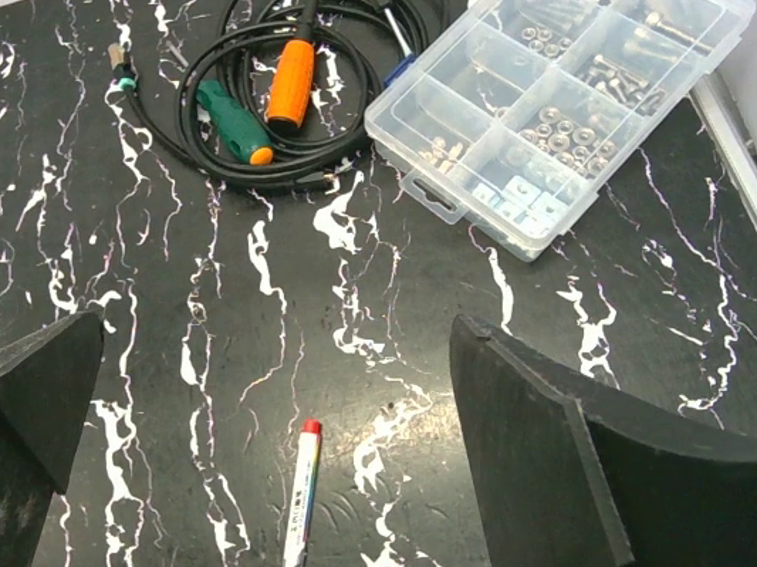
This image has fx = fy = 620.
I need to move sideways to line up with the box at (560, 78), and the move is 6.5 inches to the right.
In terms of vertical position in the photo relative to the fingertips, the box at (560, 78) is further up.
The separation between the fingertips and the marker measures 8.7 inches.
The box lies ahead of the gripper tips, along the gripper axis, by 9.1 inches.
